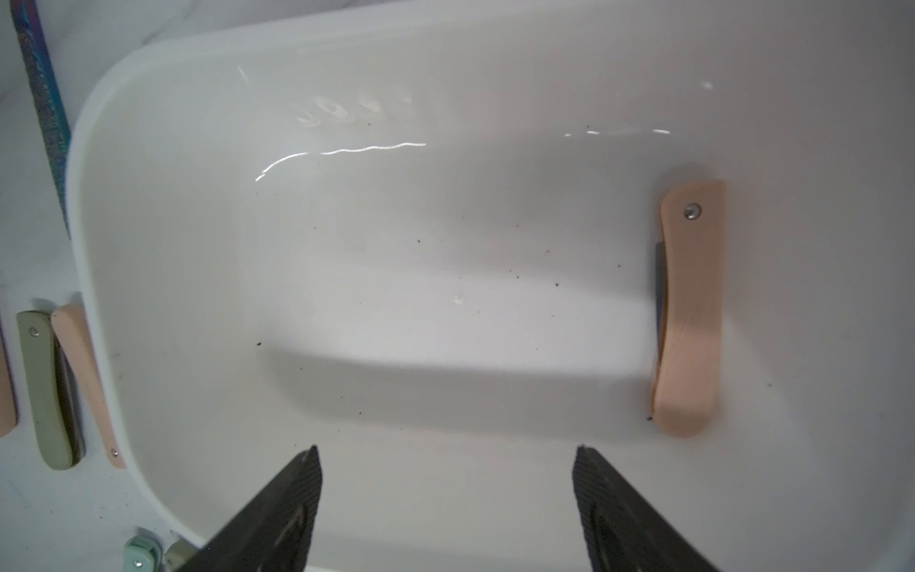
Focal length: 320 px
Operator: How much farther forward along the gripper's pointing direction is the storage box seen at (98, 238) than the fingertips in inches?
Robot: approx. 1.7 inches
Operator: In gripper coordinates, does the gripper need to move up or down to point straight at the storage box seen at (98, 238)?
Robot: up
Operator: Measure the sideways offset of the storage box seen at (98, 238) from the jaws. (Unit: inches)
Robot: left by 4.8 inches
